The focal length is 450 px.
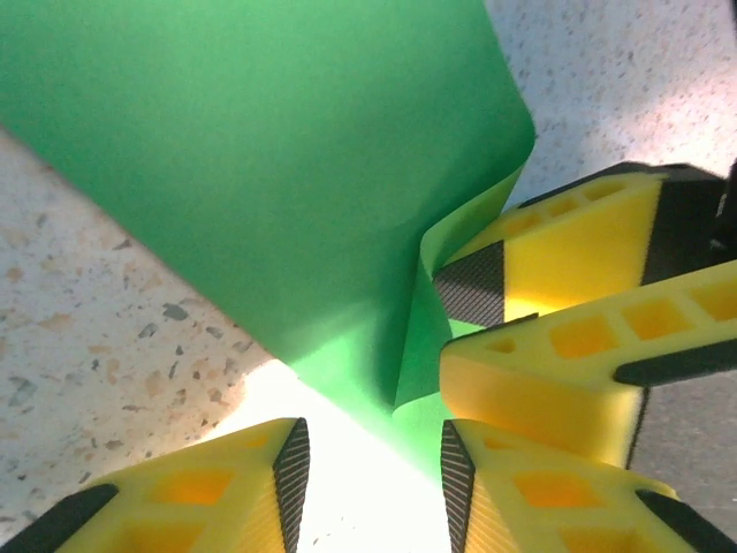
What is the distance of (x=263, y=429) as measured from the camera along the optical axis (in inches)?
3.24

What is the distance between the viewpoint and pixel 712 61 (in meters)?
0.23

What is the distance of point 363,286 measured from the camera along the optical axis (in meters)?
0.12

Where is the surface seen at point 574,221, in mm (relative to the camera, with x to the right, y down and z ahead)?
(54, -14, 118)

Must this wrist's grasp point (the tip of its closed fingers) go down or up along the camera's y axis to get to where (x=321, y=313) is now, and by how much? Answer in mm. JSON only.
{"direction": "up", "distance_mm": 25}

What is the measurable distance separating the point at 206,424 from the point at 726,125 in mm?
315

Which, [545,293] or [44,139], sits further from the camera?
[545,293]

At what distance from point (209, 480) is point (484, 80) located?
120 millimetres

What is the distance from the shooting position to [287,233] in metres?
0.10

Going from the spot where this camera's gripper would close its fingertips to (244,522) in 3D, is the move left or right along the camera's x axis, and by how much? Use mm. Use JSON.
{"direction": "left", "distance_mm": 17}

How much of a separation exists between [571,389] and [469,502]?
0.94 inches

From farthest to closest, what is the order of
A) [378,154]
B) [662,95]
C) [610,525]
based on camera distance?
1. [662,95]
2. [378,154]
3. [610,525]

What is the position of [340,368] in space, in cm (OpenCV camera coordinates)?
(-0.7, 2.4, 11.7)

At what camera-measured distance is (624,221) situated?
11.7 cm

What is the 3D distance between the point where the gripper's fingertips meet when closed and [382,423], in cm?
4.0

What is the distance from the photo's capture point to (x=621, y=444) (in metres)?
0.07

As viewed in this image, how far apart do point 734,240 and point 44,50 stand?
0.15 metres

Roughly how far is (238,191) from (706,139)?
0.27 metres

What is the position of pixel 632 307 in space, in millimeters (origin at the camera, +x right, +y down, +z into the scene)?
(48, 6, 80)

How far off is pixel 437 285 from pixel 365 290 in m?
0.02

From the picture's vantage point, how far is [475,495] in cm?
6.6

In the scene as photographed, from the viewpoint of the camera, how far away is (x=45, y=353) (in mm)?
76

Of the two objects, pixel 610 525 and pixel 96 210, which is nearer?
pixel 610 525

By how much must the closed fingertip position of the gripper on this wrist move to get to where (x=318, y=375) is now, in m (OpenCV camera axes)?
(-0.014, -0.009, 0.020)

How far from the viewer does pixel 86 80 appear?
0.234 feet

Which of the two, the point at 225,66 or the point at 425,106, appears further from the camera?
the point at 425,106

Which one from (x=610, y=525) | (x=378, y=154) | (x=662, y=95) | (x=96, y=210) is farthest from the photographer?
(x=662, y=95)
